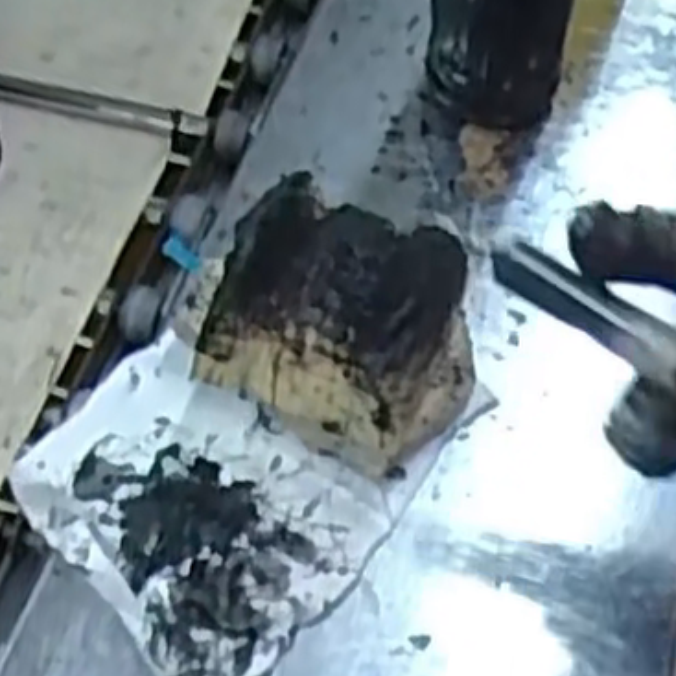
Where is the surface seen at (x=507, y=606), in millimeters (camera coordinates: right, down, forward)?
(62, 99, 477)

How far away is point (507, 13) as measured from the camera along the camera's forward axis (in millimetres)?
544

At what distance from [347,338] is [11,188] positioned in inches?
9.32

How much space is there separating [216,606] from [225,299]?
109 millimetres

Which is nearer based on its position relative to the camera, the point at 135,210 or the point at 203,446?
the point at 203,446

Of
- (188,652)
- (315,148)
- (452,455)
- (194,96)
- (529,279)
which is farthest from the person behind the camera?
(194,96)

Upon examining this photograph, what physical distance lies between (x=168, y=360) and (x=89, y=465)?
55 millimetres

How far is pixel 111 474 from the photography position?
500 millimetres

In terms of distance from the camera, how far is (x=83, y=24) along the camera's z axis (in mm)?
693

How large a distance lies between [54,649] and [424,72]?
1.047ft

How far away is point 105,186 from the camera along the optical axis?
623 mm

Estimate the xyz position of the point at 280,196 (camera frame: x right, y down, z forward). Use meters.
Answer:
(-0.021, -0.052, 0.476)

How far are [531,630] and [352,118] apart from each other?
0.848ft

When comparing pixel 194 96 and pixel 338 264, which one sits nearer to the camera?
pixel 338 264

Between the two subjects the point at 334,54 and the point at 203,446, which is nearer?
the point at 203,446

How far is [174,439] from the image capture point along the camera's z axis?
510 millimetres

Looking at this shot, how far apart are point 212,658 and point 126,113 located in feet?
1.01

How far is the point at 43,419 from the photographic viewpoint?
562 mm

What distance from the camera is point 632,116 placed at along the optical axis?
1.994 feet

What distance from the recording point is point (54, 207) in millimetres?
617

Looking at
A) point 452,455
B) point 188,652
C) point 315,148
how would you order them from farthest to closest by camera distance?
point 315,148
point 452,455
point 188,652

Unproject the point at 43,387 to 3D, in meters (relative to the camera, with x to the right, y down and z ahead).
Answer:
(-0.128, 0.022, 0.561)

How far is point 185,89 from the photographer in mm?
664
